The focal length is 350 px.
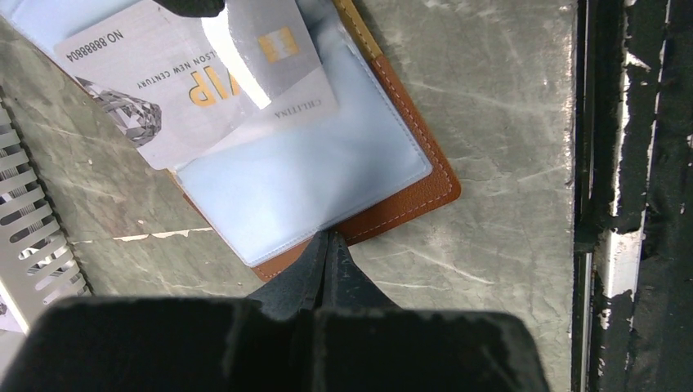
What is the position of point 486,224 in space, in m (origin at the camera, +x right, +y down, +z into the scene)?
(0.054, 0.010, 0.136)

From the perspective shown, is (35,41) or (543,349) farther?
(543,349)

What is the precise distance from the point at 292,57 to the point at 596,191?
0.371ft

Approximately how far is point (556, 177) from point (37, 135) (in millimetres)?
229

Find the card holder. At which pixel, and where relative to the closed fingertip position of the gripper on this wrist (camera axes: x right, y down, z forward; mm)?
[413,193], offset (31, -19, -18)

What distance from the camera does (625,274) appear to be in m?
0.131

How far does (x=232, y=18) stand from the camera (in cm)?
10.9

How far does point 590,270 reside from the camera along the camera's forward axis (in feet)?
0.443

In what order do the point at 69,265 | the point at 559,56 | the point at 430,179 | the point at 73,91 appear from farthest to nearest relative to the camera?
the point at 69,265, the point at 73,91, the point at 430,179, the point at 559,56

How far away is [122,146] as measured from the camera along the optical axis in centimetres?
16.0

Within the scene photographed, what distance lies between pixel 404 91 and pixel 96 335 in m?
0.108

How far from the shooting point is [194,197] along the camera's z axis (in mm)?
150

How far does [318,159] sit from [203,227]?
7.6cm

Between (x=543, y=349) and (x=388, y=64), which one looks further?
(x=543, y=349)

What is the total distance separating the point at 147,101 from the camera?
4.91 inches

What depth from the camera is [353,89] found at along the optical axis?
0.118 meters

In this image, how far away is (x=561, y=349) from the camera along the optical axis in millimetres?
154

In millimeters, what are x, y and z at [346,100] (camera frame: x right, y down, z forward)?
(0, -33, 120)
